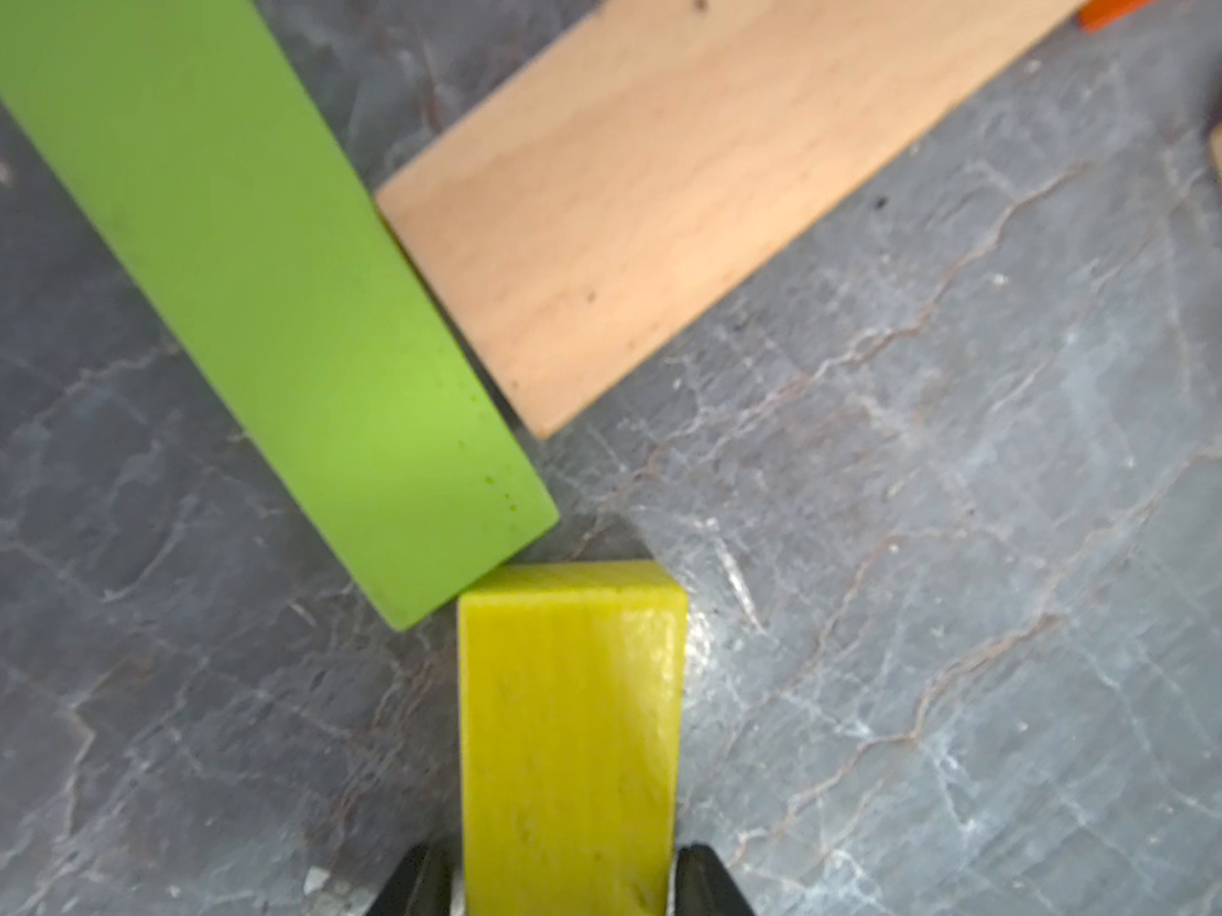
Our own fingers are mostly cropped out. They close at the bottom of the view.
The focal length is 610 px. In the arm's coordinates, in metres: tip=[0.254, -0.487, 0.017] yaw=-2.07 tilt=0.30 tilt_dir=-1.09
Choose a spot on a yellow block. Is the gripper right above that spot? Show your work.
Yellow block: at (567, 762)
Spot straight below the gripper: (554, 880)
Offset right in the image ≈ 0.000 m
Offset up in the image ≈ 0.026 m
Image right, in the arm's axes = (cos(yaw), sin(yaw)) = (cos(-2.07), sin(-2.07)) = (-0.479, -0.878)
Image up, in the arm's axes = (-sin(yaw), cos(yaw)) = (0.878, -0.479)
Move = offset right × image right + offset up × image up = 0.000 × (-0.479, -0.878) + 0.026 × (0.878, -0.479) = (0.023, -0.012) m
Goal = tip + move = (0.254, -0.487) + (0.023, -0.012) = (0.277, -0.499) m
Length of the move = √(0.023² + (-0.012)²) = 0.026 m
Lined up (within 0.02 m)? 0.026 ≥ 0.02, so no
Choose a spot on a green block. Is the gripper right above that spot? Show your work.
Green block: at (275, 286)
Spot straight below the gripper: (554, 880)
Offset right in the image ≈ -0.031 m
Offset up in the image ≈ 0.080 m
Image right, in the arm's axes = (cos(yaw), sin(yaw)) = (cos(-2.07), sin(-2.07)) = (-0.479, -0.878)
Image up, in the arm's axes = (-sin(yaw), cos(yaw)) = (0.878, -0.479)
Move = offset right × image right + offset up × image up = -0.031 × (-0.479, -0.878) + 0.080 × (0.878, -0.479) = (0.085, -0.011) m
Goal = tip + move = (0.254, -0.487) + (0.085, -0.011) = (0.339, -0.498) m
Length of the move = √(0.085² + (-0.011)²) = 0.086 m
Lined up (within 0.02 m)? 0.086 ≥ 0.02, so no
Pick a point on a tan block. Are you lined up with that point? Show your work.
Tan block: at (617, 219)
Spot straight below the gripper: (554, 880)
Offset right in the image ≈ 0.005 m
Offset up in the image ≈ 0.087 m
Image right, in the arm's axes = (cos(yaw), sin(yaw)) = (cos(-2.07), sin(-2.07)) = (-0.479, -0.878)
Image up, in the arm's axes = (-sin(yaw), cos(yaw)) = (0.878, -0.479)
Move = offset right × image right + offset up × image up = 0.005 × (-0.479, -0.878) + 0.087 × (0.878, -0.479) = (0.074, -0.046) m
Goal = tip + move = (0.254, -0.487) + (0.074, -0.046) = (0.328, -0.533) m
Length of the move = √(0.074² + (-0.046)²) = 0.087 m
Lined up (within 0.02 m)? 0.087 ≥ 0.02, so no
